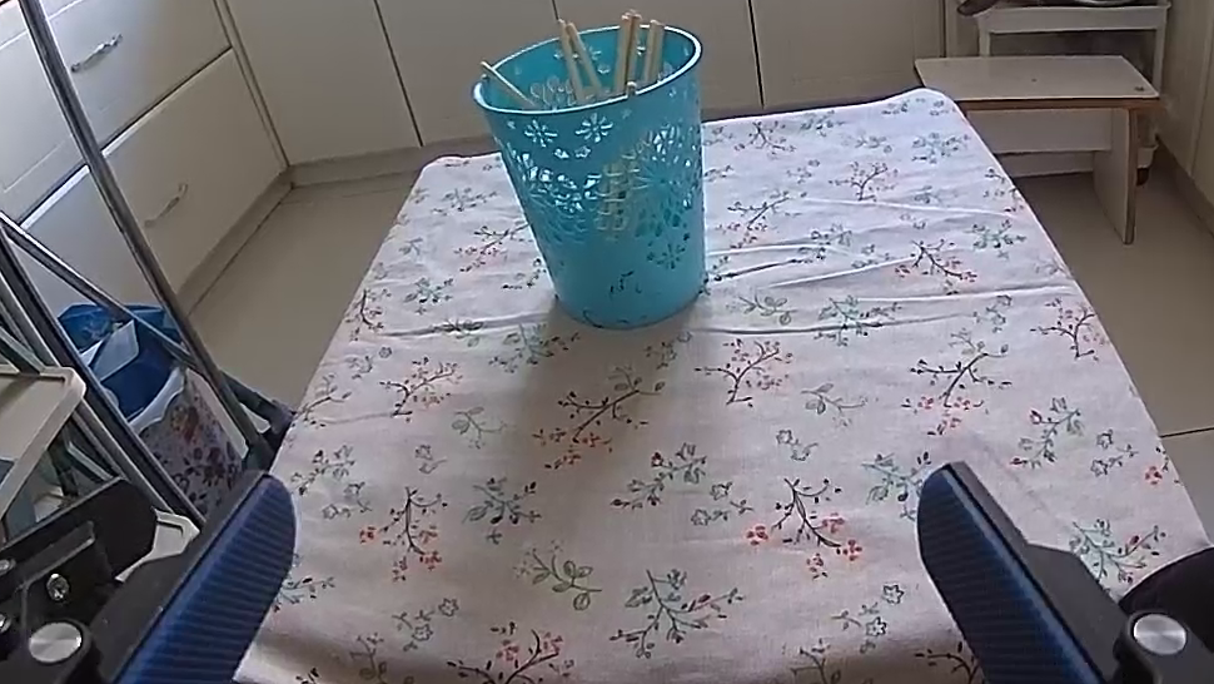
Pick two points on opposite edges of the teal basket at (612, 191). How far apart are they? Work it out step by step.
Actual size ~ 11.0 cm
Opposite edges: (515, 189), (701, 175)
Apparent size = sqrt((701 - 515)**2 + (189 - 175)**2) = 187 px
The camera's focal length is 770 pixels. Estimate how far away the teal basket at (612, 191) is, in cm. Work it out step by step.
Depth = focal length * actual size / apparent size = 770 * 11.0 / 187 = 45.3 cm
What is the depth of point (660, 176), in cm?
43.3
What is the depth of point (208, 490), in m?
0.890
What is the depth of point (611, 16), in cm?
143.5
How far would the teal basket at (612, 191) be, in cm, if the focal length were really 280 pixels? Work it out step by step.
Depth = focal length * actual size / apparent size = 280 * 11.0 / 187 = 16.5 cm
